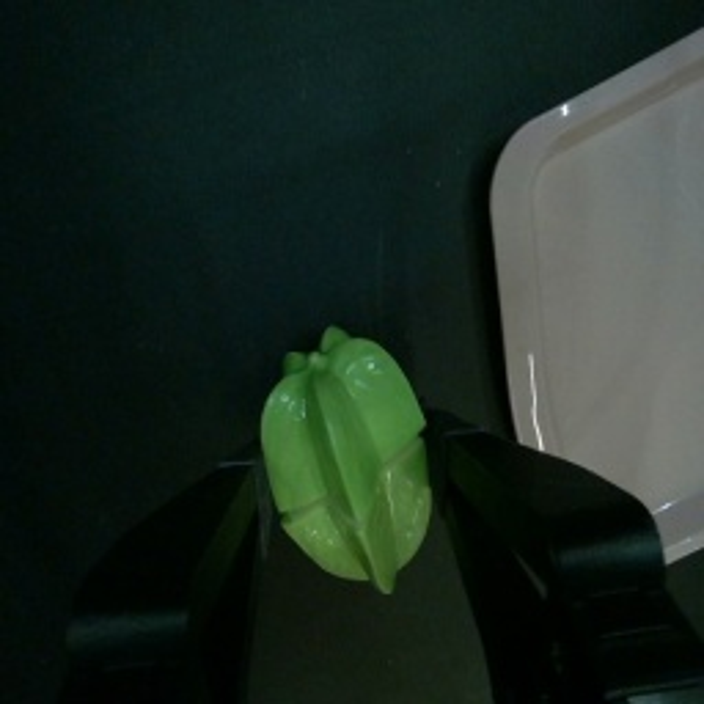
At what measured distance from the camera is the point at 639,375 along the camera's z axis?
0.175 meters

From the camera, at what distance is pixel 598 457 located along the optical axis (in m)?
0.182

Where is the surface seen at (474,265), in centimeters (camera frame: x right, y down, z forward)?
(4.5, -2.5, 15.9)

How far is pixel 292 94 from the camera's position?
0.143m

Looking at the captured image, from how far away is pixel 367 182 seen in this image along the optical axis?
0.495 ft

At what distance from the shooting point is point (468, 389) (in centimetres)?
17.0

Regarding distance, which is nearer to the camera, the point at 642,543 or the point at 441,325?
the point at 642,543

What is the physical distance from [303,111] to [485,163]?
65mm

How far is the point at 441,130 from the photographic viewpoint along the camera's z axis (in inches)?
5.85

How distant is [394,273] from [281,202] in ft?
0.146

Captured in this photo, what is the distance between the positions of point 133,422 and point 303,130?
0.102 m

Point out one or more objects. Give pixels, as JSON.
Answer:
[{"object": "starfruit", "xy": [345, 463]}]

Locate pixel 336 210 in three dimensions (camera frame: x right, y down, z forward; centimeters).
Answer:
(-0.6, -3.8, 15.2)

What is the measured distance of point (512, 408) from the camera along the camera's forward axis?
6.66 inches

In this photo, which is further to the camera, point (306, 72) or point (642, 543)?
point (306, 72)

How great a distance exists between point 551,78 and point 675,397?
112 mm

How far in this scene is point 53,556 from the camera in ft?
0.559
